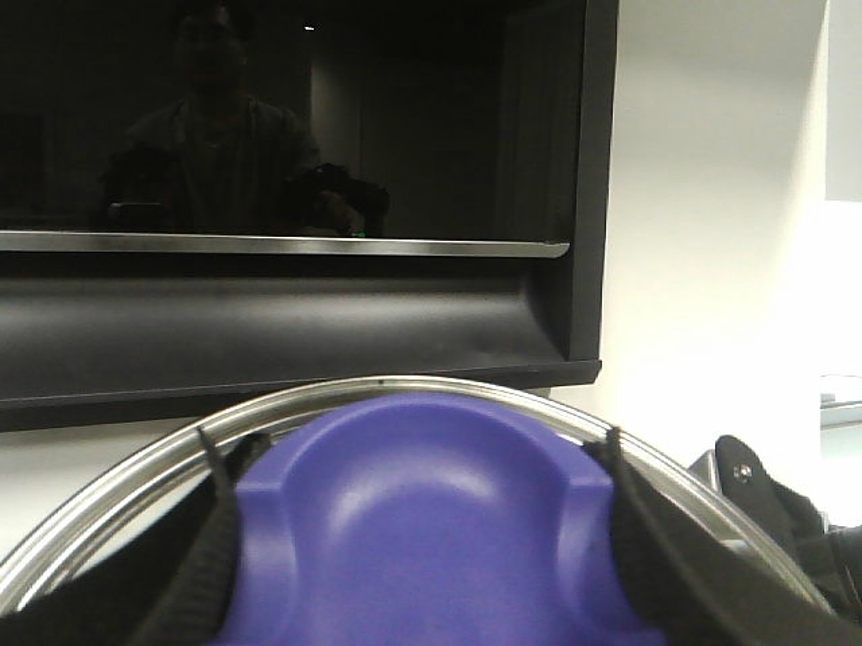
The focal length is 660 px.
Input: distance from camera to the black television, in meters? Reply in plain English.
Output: About 0.497 meters.
